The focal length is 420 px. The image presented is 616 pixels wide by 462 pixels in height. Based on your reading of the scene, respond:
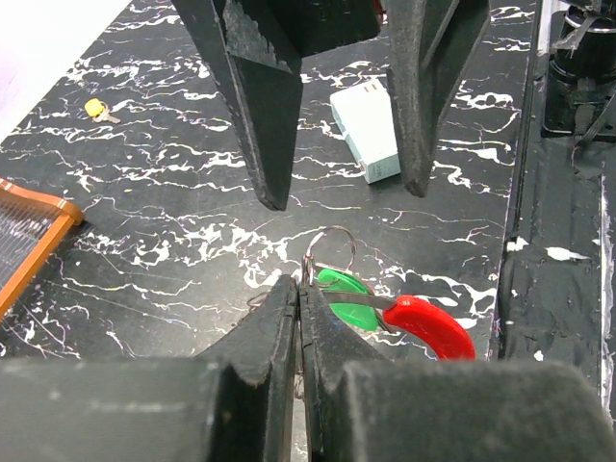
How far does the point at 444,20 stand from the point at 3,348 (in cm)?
47.9

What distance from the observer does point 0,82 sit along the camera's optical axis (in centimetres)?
62.3

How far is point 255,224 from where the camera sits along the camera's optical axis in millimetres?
422

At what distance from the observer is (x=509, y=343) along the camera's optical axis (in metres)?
0.31

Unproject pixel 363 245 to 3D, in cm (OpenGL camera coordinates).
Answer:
(5.0, -1.4, -38.0)

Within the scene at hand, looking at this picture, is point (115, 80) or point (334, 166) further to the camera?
point (115, 80)

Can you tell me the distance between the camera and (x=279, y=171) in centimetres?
15.8

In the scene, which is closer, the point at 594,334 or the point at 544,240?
the point at 594,334

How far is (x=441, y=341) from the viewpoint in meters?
0.18

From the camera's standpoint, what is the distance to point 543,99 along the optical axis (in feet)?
1.42

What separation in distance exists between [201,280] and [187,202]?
0.11m

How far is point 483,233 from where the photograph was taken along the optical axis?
0.36 m

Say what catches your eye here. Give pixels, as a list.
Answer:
- keyring [425,326]

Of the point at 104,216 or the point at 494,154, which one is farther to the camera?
the point at 104,216

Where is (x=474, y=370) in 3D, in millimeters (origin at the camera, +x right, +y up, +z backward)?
(13, -11, -33)

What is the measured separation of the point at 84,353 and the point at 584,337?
0.42m

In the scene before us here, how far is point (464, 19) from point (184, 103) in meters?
0.49

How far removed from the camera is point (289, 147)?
0.548 ft
